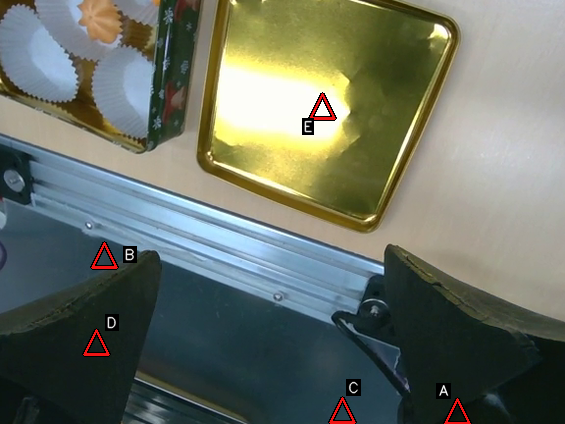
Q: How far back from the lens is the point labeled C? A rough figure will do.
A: Its depth is about 455 millimeters.
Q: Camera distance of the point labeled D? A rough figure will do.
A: Close to 99 millimeters.
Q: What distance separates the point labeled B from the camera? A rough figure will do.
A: 476 millimeters or so.
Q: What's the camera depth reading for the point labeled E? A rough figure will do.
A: The camera is 307 millimeters from the point labeled E.
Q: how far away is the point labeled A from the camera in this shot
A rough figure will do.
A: That's 87 millimeters.
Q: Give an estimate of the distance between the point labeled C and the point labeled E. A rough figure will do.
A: About 352 millimeters, straight-line.
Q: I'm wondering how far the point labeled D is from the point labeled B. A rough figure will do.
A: Somewhere around 415 millimeters.
